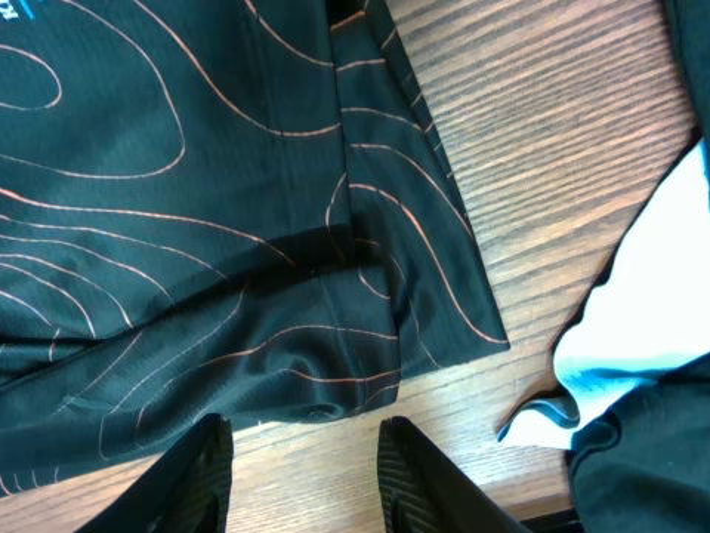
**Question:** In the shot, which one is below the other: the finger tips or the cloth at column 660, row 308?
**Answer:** The finger tips.

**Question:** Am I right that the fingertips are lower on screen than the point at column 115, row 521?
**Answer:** No.

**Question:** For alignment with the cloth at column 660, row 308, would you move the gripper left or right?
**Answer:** Right.

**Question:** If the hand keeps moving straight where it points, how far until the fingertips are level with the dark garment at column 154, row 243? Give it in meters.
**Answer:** 0.069 meters.

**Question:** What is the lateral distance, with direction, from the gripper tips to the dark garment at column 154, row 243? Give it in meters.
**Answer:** 0.048 meters left.

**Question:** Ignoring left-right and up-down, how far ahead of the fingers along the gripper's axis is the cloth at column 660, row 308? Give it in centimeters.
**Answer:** 8.3 centimeters.

